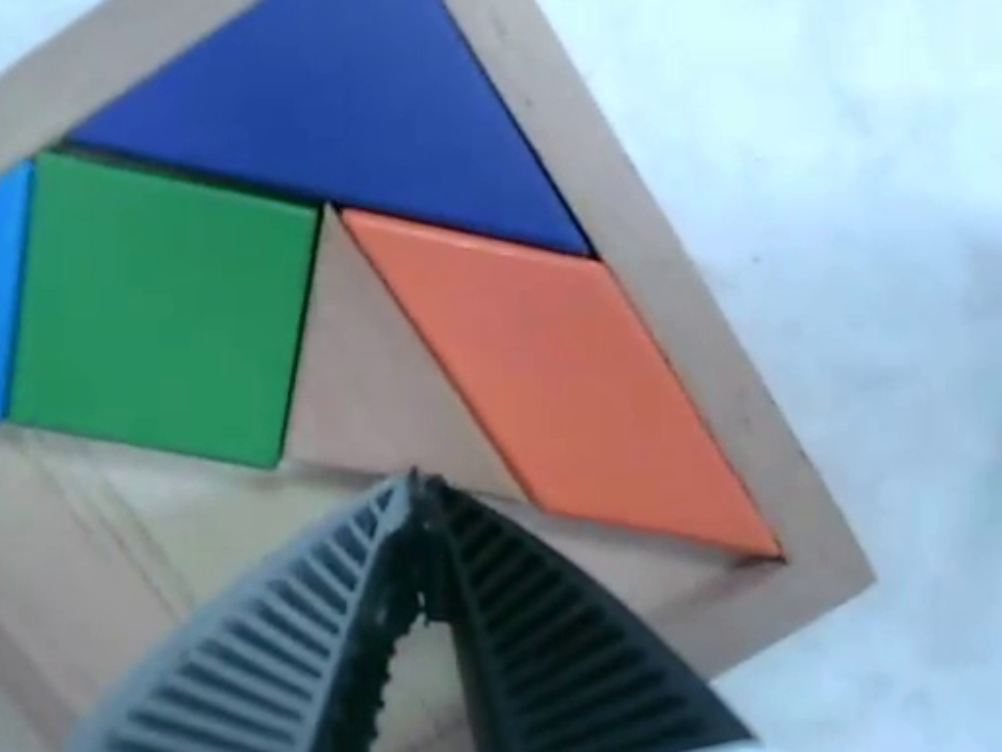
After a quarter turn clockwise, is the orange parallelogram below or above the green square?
Below.

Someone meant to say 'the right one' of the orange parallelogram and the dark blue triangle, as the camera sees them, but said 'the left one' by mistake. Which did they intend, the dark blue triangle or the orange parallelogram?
The orange parallelogram.

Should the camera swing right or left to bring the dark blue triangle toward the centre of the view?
Left.

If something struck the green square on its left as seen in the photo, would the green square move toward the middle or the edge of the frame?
The middle.

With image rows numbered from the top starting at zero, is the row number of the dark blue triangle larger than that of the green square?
No.

